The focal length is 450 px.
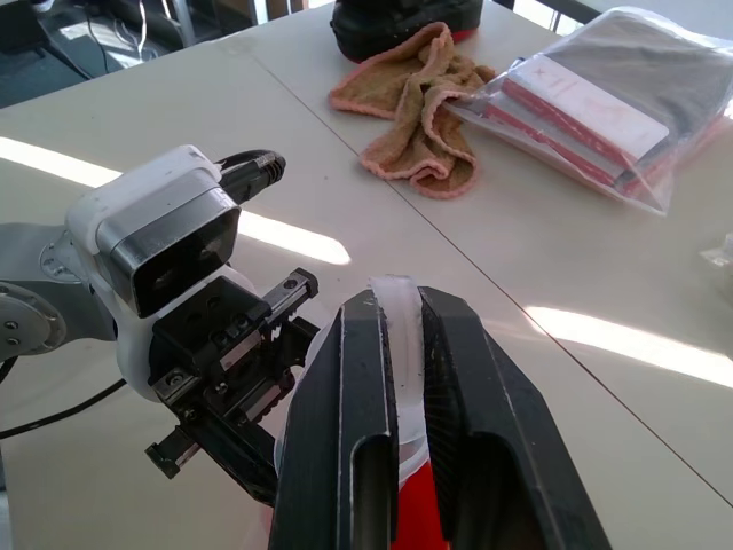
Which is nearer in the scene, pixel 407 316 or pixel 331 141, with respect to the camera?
pixel 407 316

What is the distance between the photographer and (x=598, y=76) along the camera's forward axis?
472 mm

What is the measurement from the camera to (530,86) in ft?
1.511

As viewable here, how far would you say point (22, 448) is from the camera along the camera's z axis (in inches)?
12.34

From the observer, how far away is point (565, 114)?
44.0 cm

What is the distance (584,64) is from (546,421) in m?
0.533

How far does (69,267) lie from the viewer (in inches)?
8.09

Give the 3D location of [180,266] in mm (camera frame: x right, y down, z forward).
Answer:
(-56, -3, 141)

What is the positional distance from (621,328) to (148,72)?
25.76 inches

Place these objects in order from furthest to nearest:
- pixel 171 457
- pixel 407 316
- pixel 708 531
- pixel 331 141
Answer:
pixel 331 141 → pixel 708 531 → pixel 171 457 → pixel 407 316

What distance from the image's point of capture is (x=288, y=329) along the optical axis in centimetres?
18.9

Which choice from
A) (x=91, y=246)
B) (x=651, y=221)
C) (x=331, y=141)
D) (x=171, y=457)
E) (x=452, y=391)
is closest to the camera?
(x=452, y=391)

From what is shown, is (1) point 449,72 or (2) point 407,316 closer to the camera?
(2) point 407,316

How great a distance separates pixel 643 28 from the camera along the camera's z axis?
20.72 inches

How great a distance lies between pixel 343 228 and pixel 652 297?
27.8 cm

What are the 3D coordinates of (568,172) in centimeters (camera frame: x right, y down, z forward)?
(20.9, -10.3, 45.3)

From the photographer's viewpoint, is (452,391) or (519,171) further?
(519,171)

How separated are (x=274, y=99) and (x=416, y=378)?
0.563 metres

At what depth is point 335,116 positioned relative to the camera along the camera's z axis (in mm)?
555

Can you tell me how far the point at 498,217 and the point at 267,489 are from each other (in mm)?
358

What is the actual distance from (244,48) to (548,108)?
0.444 m

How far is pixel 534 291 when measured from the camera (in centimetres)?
39.0

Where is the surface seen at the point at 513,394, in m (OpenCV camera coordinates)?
(0.022, 0.017, 0.065)
